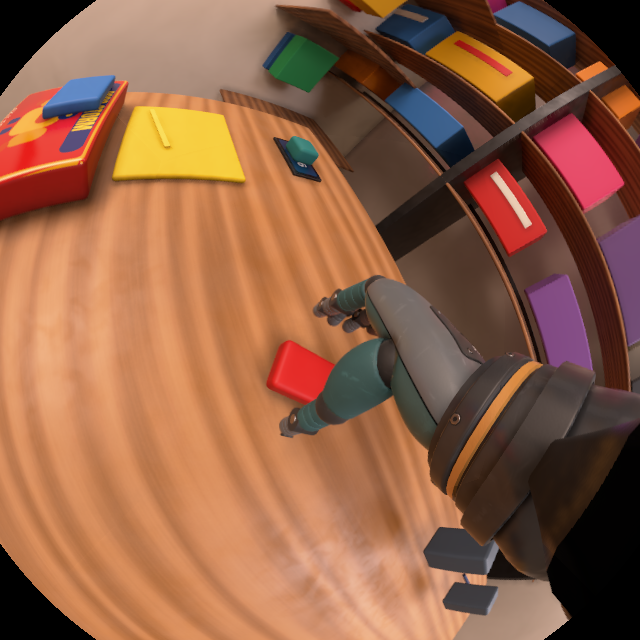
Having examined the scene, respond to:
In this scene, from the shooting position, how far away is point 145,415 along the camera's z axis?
0.445 ft

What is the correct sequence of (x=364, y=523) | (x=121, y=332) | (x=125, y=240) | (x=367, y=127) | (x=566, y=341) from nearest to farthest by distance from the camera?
(x=121, y=332) → (x=125, y=240) → (x=364, y=523) → (x=566, y=341) → (x=367, y=127)

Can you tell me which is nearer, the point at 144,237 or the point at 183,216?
the point at 144,237

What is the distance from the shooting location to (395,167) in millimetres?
1218

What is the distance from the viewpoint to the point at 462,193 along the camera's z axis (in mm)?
647

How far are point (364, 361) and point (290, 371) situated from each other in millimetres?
120

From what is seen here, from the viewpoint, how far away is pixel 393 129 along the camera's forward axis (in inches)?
44.63

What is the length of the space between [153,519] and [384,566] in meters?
0.29

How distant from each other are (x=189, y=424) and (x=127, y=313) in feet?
0.35

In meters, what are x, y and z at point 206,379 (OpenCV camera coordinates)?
(-0.096, 0.050, 0.178)

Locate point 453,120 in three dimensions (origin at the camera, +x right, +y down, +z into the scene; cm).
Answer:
(44.3, -66.1, 48.8)

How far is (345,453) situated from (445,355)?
204 millimetres

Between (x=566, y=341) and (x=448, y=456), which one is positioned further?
(x=566, y=341)

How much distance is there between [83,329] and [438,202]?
914 millimetres

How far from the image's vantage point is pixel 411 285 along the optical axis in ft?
4.41

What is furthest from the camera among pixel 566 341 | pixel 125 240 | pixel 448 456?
pixel 566 341

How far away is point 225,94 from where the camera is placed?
64.3cm

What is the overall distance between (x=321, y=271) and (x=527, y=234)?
2.144 feet

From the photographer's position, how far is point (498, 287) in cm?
96.3

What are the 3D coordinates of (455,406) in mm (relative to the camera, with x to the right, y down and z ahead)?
(42, 27, 61)

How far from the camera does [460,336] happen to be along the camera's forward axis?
0.287 feet

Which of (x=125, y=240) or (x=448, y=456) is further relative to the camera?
(x=125, y=240)

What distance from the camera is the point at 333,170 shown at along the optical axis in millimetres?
489
